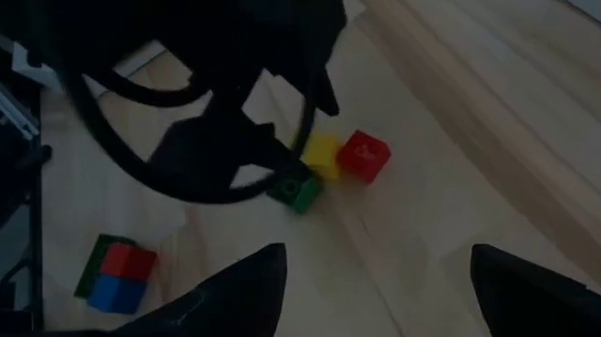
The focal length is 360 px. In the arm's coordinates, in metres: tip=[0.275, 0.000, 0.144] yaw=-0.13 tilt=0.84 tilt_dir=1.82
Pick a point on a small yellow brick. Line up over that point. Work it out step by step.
Small yellow brick: at (321, 149)
Spot straight below the gripper: (451, 307)
Gap right in the image ≈ -0.087 m
Gap up in the image ≈ 0.124 m
Image right, in the arm's axes = (cos(yaw), sin(yaw)) = (cos(-0.13), sin(-0.13)) = (0.992, -0.130)
Image up, in the arm's axes = (-sin(yaw), cos(yaw)) = (0.130, 0.992)
Move = gap right × image right + gap up × image up = -0.087 × (0.992, -0.130) + 0.124 × (0.130, 0.992) = (-0.070, 0.134) m
New position = tip + move = (0.275, 0.000) + (-0.070, 0.134) = (0.205, 0.134) m
Distance to move = √((-0.070)² + 0.134²) = 0.151 m
Lined up before moving (within 0.02 m)? 0.151 ≥ 0.02, so no
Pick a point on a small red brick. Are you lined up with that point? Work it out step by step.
Small red brick: at (129, 261)
Spot straight below the gripper: (451, 307)
Gap right in the image ≈ -0.281 m
Gap up in the image ≈ 0.046 m
Image right, in the arm's axes = (cos(yaw), sin(yaw)) = (cos(-0.13), sin(-0.13)) = (0.992, -0.130)
Image up, in the arm's axes = (-sin(yaw), cos(yaw)) = (0.130, 0.992)
Move = gap right × image right + gap up × image up = -0.281 × (0.992, -0.130) + 0.046 × (0.130, 0.992) = (-0.273, 0.082) m
New position = tip + move = (0.275, 0.000) + (-0.273, 0.082) = (0.002, 0.082) m
Distance to move = √((-0.273)² + 0.082²) = 0.285 m
Lined up (within 0.02 m)? 0.285 ≥ 0.02, so no
